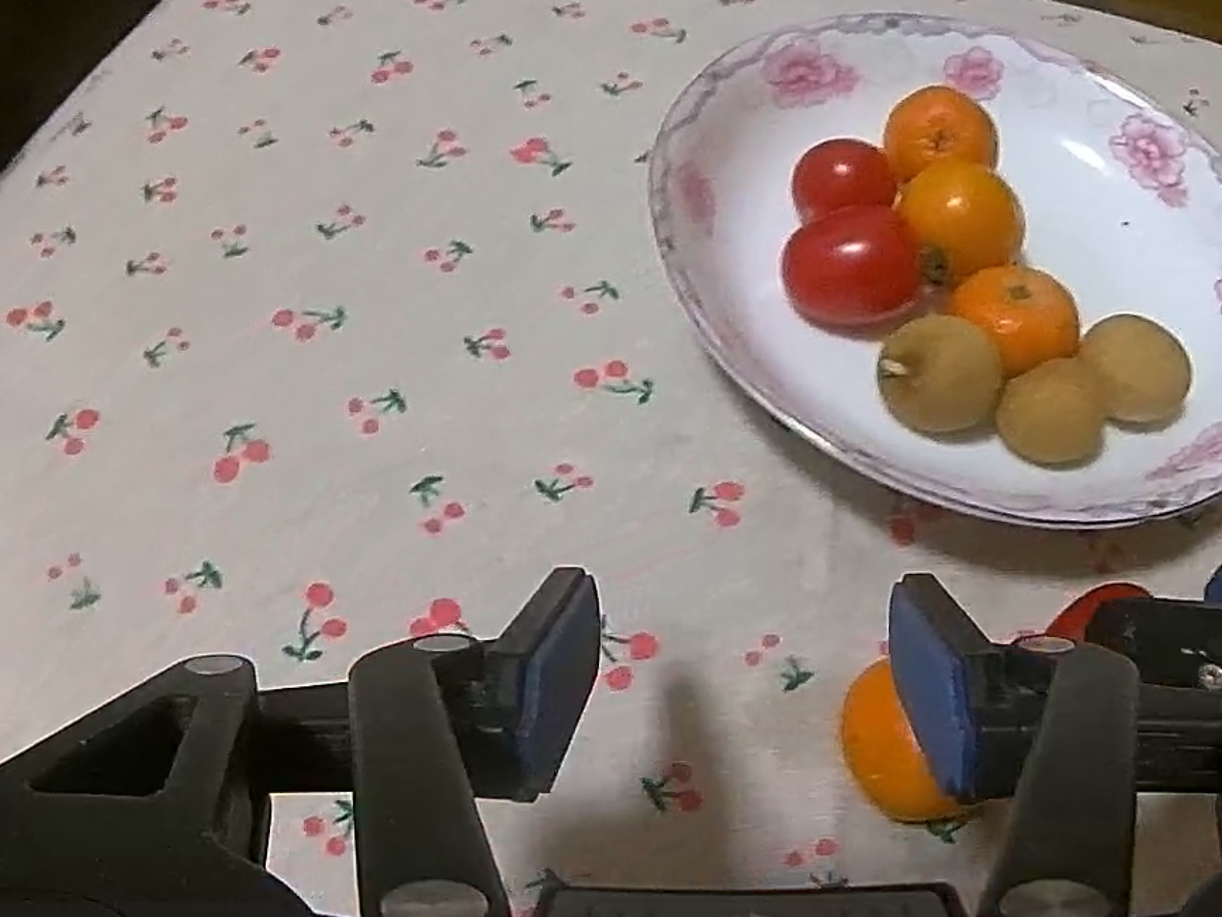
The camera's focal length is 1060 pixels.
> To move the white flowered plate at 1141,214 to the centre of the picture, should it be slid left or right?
left
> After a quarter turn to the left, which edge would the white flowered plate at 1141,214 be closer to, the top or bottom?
top
